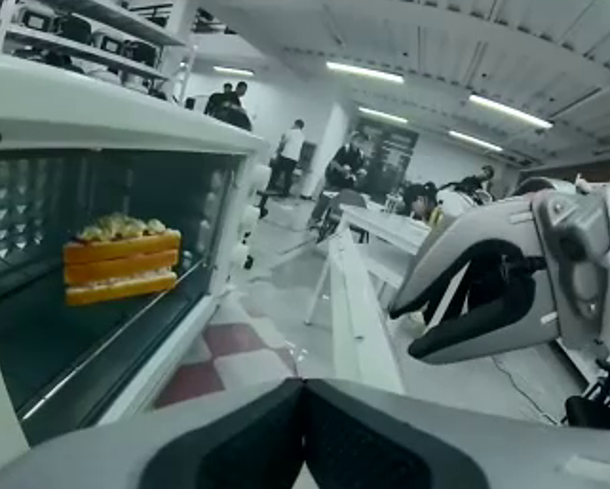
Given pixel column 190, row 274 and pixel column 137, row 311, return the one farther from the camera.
pixel column 190, row 274
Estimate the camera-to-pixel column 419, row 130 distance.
4.59 meters
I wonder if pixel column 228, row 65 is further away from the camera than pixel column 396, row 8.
yes
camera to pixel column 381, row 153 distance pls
4.61 meters
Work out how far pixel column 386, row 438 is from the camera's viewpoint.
0.07 meters
